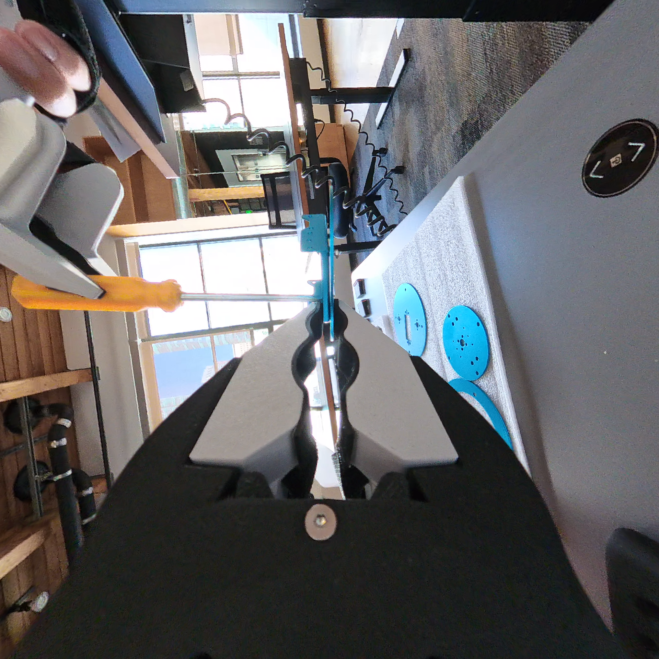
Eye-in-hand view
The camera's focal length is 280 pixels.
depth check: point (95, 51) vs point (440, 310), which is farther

point (95, 51)

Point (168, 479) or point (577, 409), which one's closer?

point (168, 479)

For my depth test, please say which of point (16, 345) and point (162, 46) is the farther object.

point (16, 345)

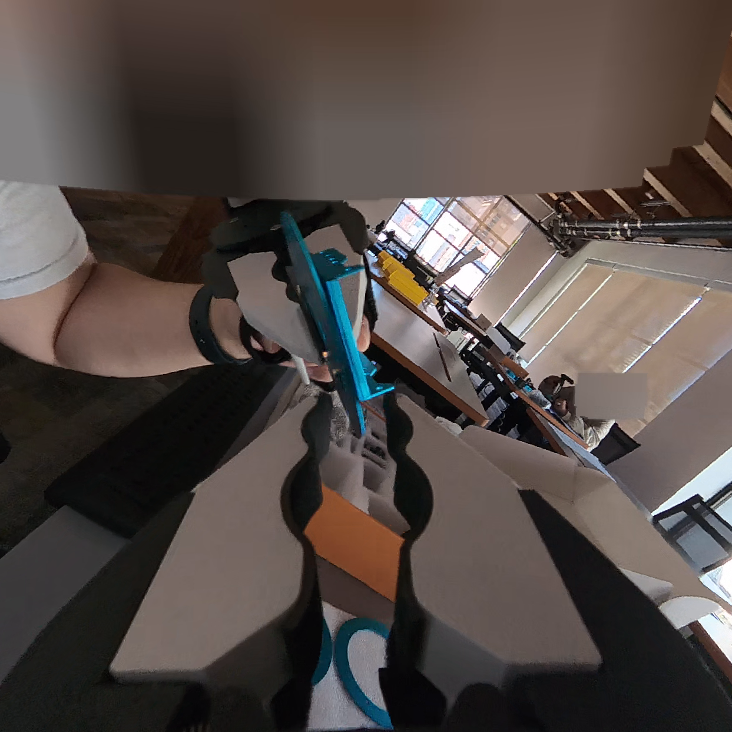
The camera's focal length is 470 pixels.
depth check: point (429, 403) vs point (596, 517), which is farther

point (429, 403)

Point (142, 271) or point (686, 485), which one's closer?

point (142, 271)

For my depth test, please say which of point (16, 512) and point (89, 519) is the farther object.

point (16, 512)

